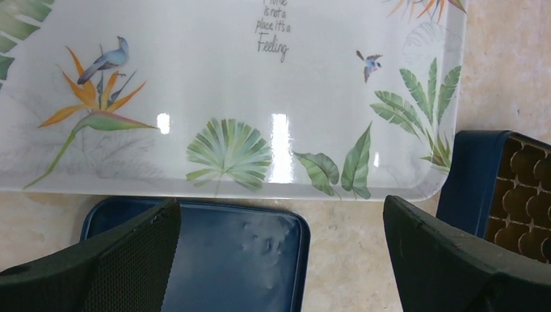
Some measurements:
Query: Which one is closer to the lens, the spot at (534, 66) or the spot at (137, 196), in this image?
Result: the spot at (137, 196)
Query: Which one is closer to the lens, the spot at (404, 9) or the spot at (164, 209), in this image?
Result: the spot at (164, 209)
Query: How far off is the spot at (368, 164) from whoever took this picture? Round it. Write numbers in words.
Result: thirty-five centimetres
